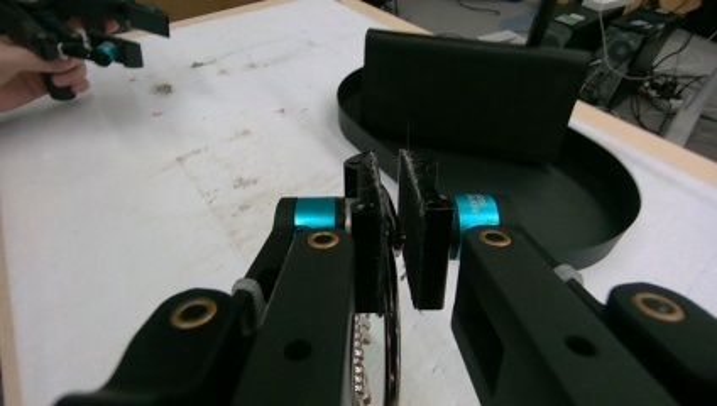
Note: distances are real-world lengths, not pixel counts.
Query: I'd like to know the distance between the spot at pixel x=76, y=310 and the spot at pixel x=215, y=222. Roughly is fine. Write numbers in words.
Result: Ten centimetres.
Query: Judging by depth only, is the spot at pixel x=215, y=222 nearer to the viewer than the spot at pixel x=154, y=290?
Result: No.
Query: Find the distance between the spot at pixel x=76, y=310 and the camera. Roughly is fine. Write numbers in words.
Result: Twenty-four centimetres.
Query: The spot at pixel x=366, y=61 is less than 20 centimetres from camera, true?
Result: No.
